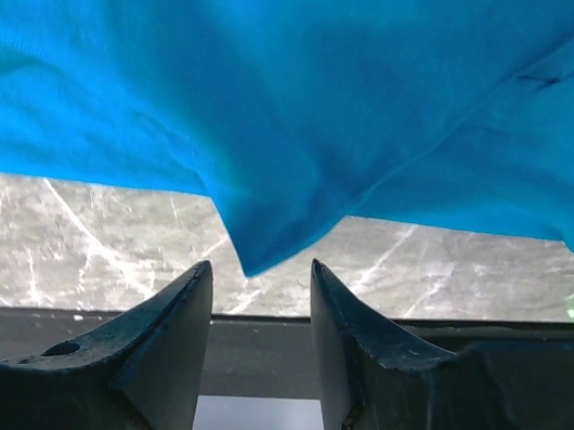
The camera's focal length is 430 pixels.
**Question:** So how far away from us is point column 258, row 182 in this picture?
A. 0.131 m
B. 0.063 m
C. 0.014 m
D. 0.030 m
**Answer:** A

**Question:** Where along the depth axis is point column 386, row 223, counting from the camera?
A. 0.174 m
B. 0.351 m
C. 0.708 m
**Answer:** A

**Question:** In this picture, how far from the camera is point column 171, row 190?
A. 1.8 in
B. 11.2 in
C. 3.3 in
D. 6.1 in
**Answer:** D

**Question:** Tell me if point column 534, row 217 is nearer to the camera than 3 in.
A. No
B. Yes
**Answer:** A

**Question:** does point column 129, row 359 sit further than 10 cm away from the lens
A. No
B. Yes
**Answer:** A

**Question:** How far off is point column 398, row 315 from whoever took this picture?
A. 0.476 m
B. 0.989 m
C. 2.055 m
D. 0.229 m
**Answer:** D

